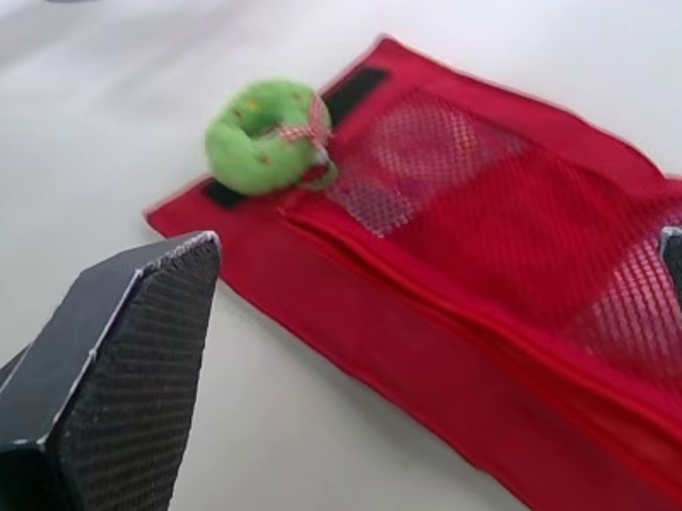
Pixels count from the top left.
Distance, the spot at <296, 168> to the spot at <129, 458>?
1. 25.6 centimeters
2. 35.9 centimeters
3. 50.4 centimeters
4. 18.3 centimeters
1.
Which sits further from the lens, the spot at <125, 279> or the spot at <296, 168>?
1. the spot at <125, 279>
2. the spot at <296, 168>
2.
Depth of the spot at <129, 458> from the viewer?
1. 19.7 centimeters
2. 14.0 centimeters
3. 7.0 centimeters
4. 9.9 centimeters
3.
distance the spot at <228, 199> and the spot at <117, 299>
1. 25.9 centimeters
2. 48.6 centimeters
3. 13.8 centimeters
1.
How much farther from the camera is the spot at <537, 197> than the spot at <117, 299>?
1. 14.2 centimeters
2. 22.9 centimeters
2.
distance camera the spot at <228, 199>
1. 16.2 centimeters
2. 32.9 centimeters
2.
